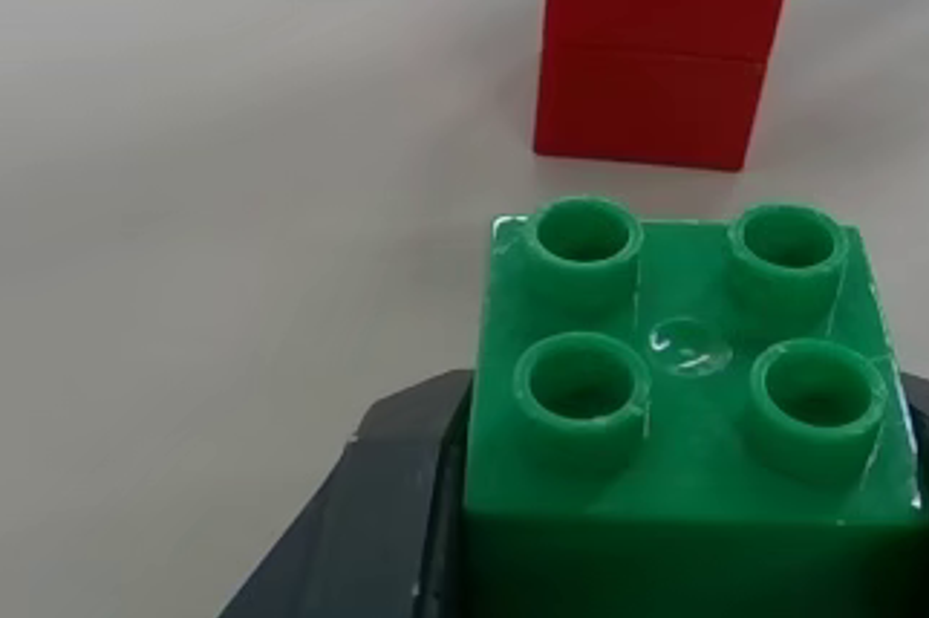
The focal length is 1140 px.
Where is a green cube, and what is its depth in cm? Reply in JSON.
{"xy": [696, 501], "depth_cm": 7.5}
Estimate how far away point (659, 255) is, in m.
0.093
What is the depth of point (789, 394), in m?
0.081
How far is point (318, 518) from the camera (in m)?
0.072
